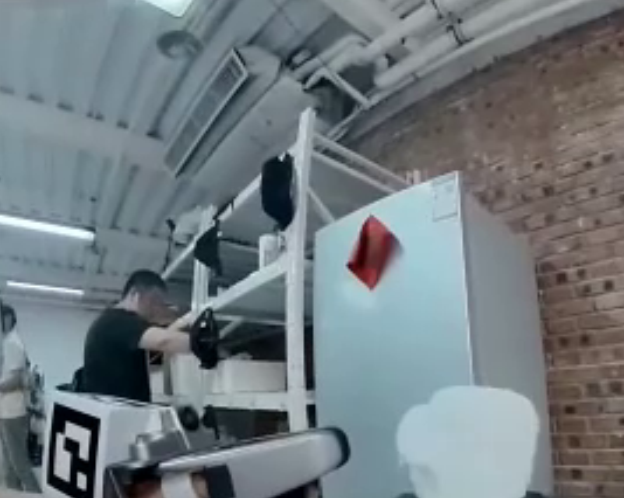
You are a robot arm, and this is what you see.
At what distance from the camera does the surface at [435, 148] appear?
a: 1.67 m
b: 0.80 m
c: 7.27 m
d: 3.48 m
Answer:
a
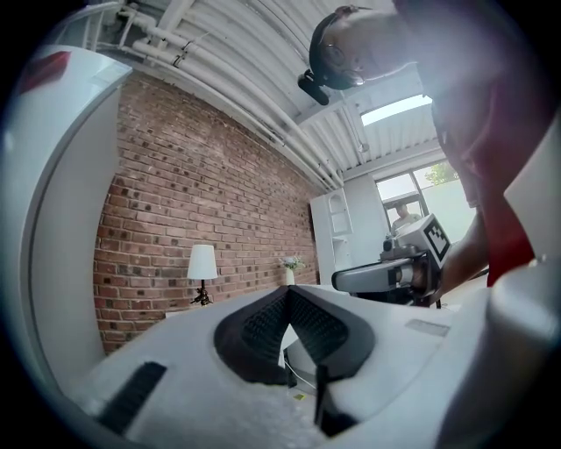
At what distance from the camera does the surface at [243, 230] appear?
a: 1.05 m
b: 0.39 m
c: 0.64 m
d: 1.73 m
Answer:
a
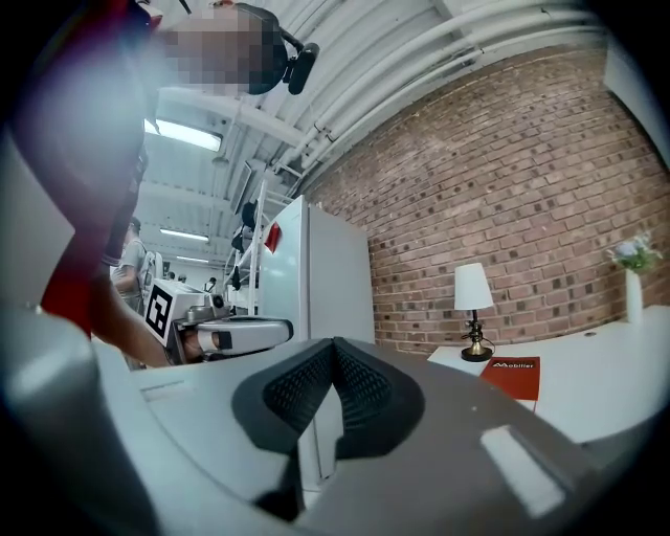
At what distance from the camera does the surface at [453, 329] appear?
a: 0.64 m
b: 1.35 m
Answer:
a
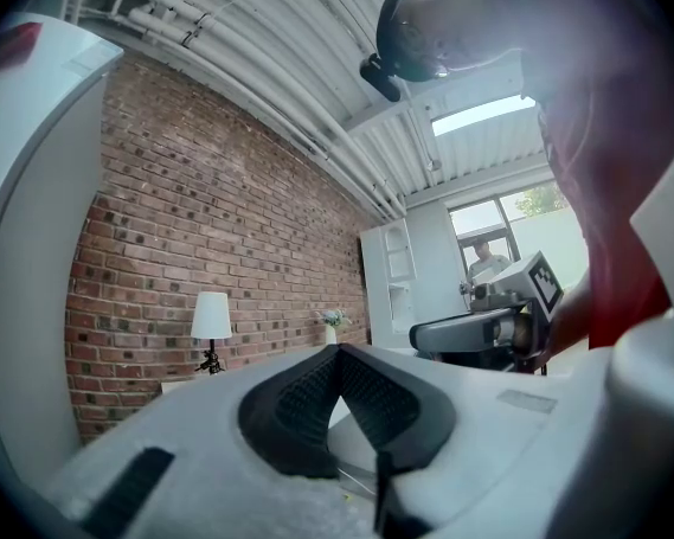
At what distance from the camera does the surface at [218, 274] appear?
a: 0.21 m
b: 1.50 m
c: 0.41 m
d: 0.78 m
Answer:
d
